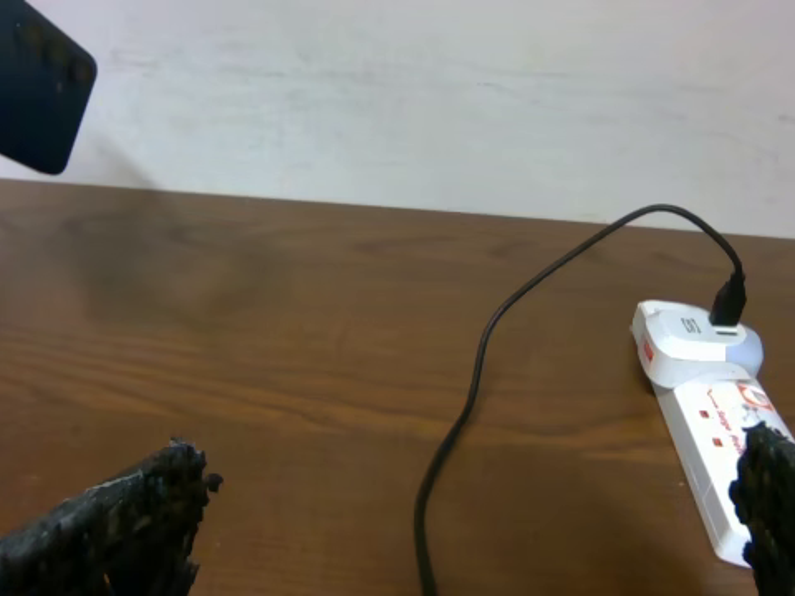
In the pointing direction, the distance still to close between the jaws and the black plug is 23 centimetres.
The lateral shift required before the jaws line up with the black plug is 17 centimetres right.
